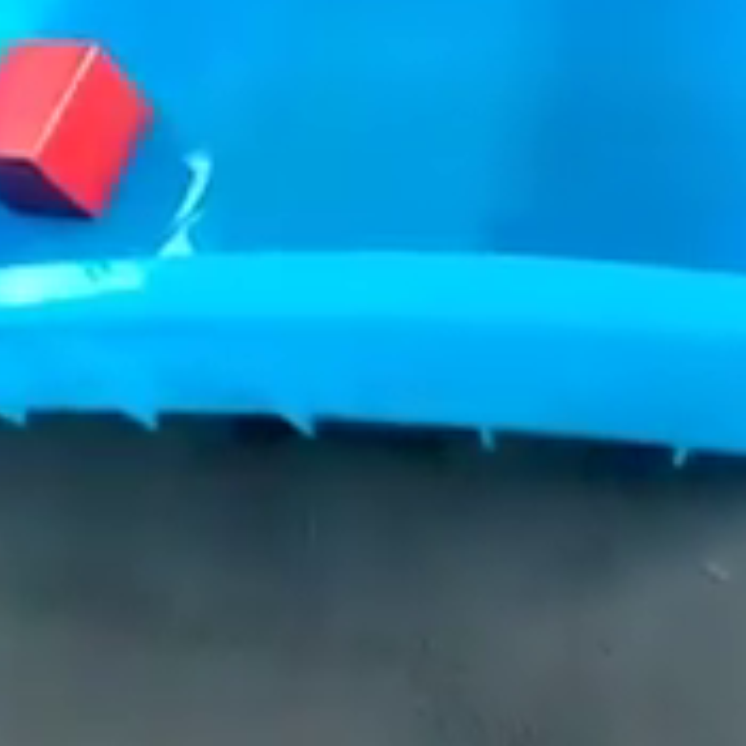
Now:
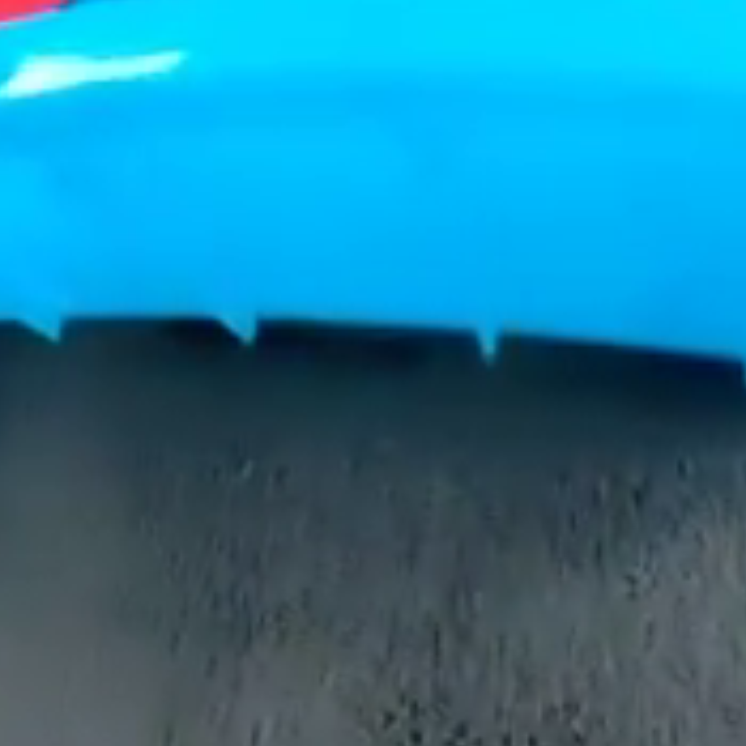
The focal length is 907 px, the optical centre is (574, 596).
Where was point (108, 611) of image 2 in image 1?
[196, 638]
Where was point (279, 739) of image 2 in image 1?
[333, 731]
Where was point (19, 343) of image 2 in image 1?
[110, 425]
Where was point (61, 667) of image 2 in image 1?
[157, 681]
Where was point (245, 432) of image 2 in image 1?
[302, 501]
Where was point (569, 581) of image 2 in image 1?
[548, 609]
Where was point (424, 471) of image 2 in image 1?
[440, 529]
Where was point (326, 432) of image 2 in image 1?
[365, 501]
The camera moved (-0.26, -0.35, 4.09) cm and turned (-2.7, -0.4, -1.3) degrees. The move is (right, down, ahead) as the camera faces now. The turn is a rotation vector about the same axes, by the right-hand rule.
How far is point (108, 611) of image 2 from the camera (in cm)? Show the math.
Same point in image 1: (196, 638)
Lens distortion: too large to triangulate
Depth by eye ≈ 11.6 cm
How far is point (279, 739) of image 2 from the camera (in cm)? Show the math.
Same point in image 1: (333, 731)
Lens distortion: too large to triangulate
Depth by eye ≈ 11.4 cm
